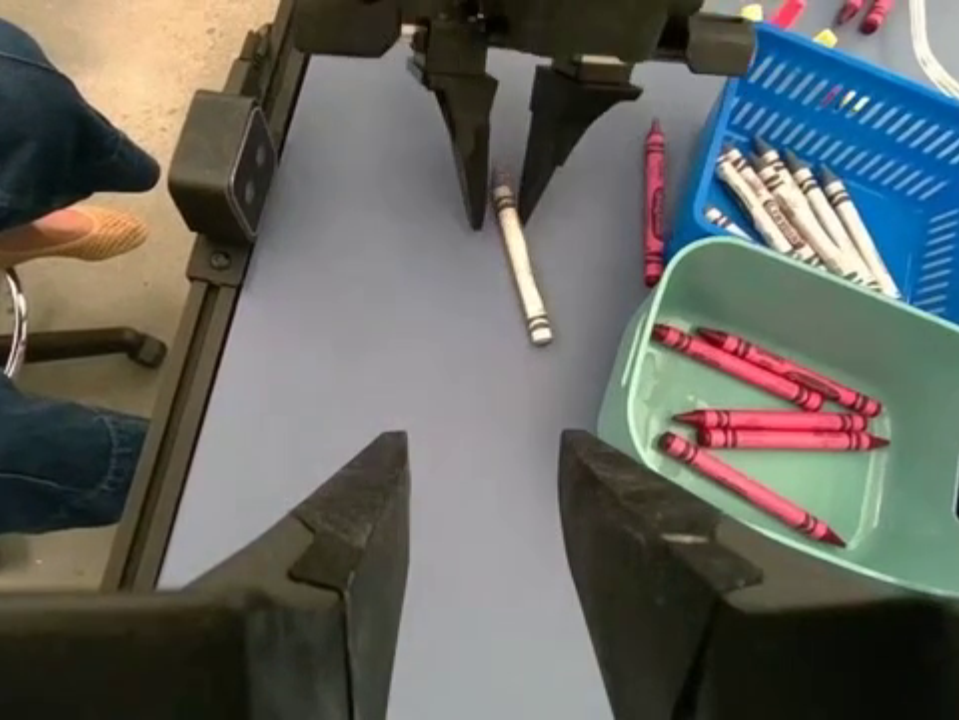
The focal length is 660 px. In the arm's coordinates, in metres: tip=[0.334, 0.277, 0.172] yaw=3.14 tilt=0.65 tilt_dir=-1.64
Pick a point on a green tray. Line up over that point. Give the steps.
Green tray: pixel (910, 359)
Where the gripper would land: (433, 523)
Error right in the image ≈ 0.203 m
Error up in the image ≈ 0.066 m
Image right, in the arm's axes = (cos(yaw), sin(yaw)) = (cos(3.14), sin(3.14)) = (-1.000, 0.002)
Image up, in the arm's axes = (-sin(yaw), cos(yaw)) = (-0.002, -1.000)
Move = error right × image right + error up × image up = 0.203 × (-1.000, 0.002) + 0.066 × (-0.002, -1.000) = (-0.203, -0.066) m
Target = tip + move = (0.334, 0.277) + (-0.203, -0.066) = (0.131, 0.211) m
Distance to move = √((-0.203)² + (-0.066)²) = 0.213 m
Lined up before the move (within 0.02 m)? 0.213 ≥ 0.02, so no
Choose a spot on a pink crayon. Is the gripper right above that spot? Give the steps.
Pink crayon: pixel (678, 449)
Where the gripper would land: (433, 523)
Error right in the image ≈ 0.106 m
Error up in the image ≈ 0.031 m
Image right, in the arm's axes = (cos(yaw), sin(yaw)) = (cos(3.14), sin(3.14)) = (-1.000, 0.002)
Image up, in the arm's axes = (-sin(yaw), cos(yaw)) = (-0.002, -1.000)
Move = error right × image right + error up × image up = 0.106 × (-1.000, 0.002) + 0.031 × (-0.002, -1.000) = (-0.106, -0.031) m
Target = tip + move = (0.334, 0.277) + (-0.106, -0.031) = (0.228, 0.246) m
Distance to move = √((-0.106)² + (-0.031)²) = 0.110 m
Lined up (within 0.02 m)? 0.110 ≥ 0.02, so no
